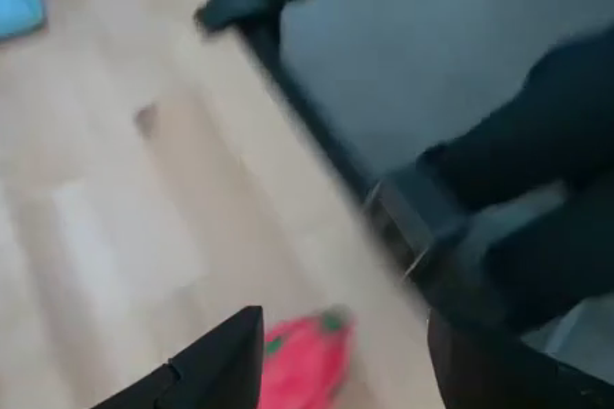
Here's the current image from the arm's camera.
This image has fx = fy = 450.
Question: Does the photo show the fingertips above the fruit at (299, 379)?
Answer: yes

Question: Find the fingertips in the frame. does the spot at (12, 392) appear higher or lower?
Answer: lower

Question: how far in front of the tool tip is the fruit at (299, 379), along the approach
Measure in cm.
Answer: ~6.2 cm

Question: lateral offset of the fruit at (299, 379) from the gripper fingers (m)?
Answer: left by 0.014 m

